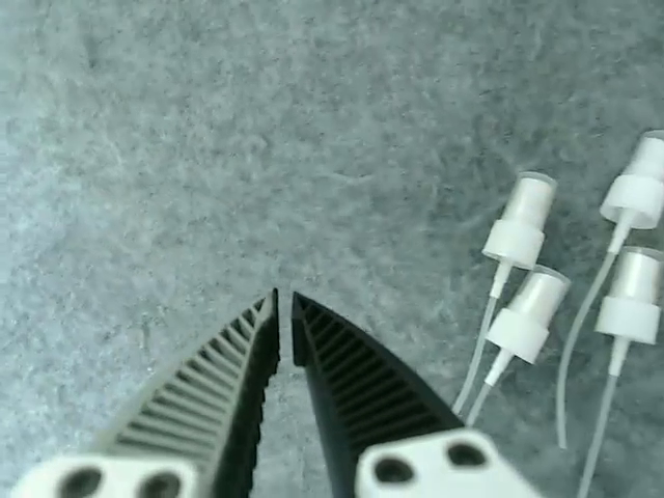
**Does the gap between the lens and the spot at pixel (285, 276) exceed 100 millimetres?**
Yes.

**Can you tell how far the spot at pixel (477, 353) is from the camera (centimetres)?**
The depth is 21 centimetres.

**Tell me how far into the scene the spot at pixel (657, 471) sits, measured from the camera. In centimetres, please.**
Its depth is about 21 centimetres.

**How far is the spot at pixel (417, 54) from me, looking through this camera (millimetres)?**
Roughly 216 millimetres from the viewpoint.

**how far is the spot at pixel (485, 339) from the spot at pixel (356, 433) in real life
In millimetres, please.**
My estimate is 141 millimetres.

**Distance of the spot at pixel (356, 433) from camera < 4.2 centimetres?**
No.

